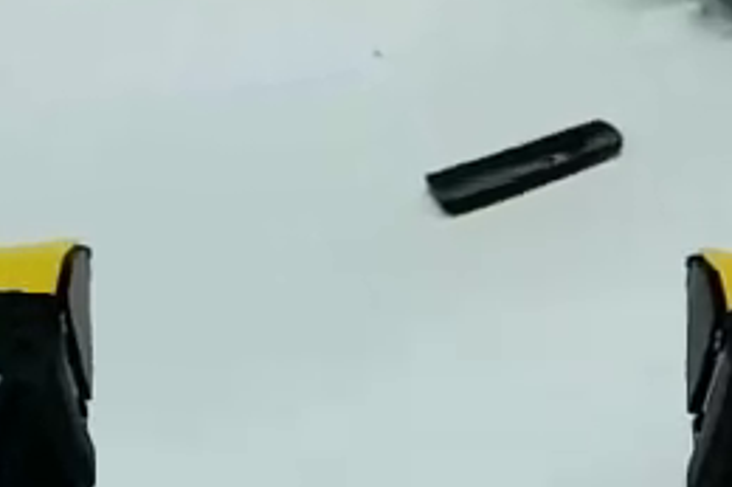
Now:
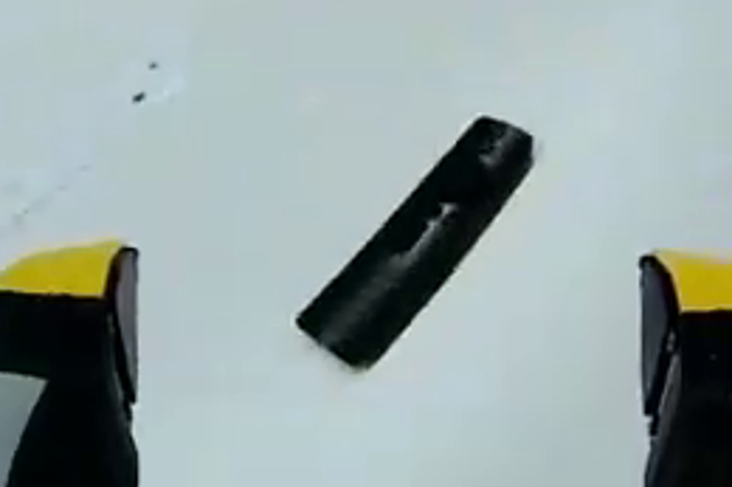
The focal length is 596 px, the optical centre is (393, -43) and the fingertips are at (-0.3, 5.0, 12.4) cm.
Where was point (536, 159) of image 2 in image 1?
[621, 154]
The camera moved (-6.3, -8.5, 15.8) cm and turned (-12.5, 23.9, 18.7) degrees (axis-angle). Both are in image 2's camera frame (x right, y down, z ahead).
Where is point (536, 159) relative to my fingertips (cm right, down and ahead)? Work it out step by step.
In image 1: (621, 154)
Lens distortion: large, but it mostly cancels out here
With the camera's turn undone = (621, 154) rotated by (12.5, -23.9, -18.7) degrees = (387, -27)
Parallax in y = -27 - 159 = -186 px
Pixels from centre = -27 - (-43) = 16 px
Depth = (focal length * move down - pixels from centre * move ahead) / parallax = (596 * (-8.5) - 16 * 15.8) / (-186) = (-5066 - 252.8) / (-186) = -5318.8 / (-186) = 28.6 cm
Right of the camera: about 7.3 cm
Down from the camera: about 10.3 cm
From the fingertips = (right, down, depth) - fingertips = (7.3, 10.3, 28.6) - (-0.3, 5.0, 12.4) = (7.6, 5.3, 16.2) cm
If I closed now, would that point be between the fingertips? no
